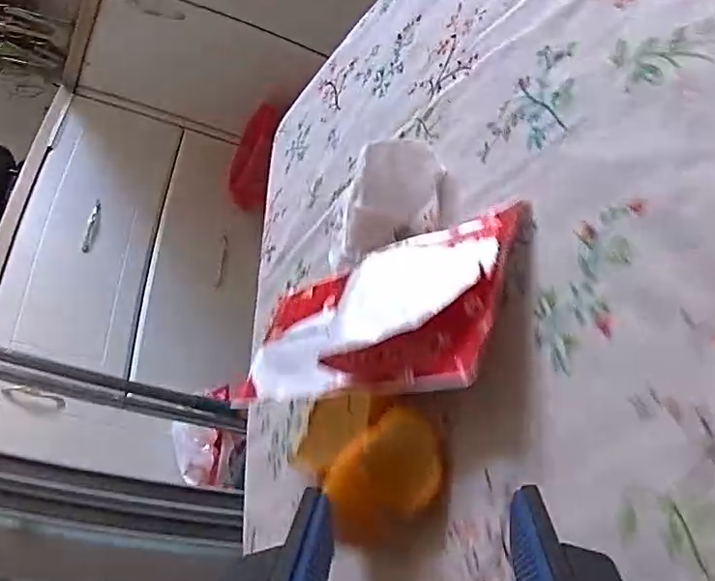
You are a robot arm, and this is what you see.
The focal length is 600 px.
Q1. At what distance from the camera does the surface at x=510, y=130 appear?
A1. ~8.7 in

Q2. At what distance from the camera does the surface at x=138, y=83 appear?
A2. ~56.6 in

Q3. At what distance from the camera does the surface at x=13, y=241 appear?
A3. ~46.7 in

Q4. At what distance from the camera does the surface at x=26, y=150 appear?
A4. ~71.6 in

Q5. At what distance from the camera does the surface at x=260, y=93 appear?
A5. ~59.0 in

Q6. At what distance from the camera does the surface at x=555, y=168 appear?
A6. ~7.6 in

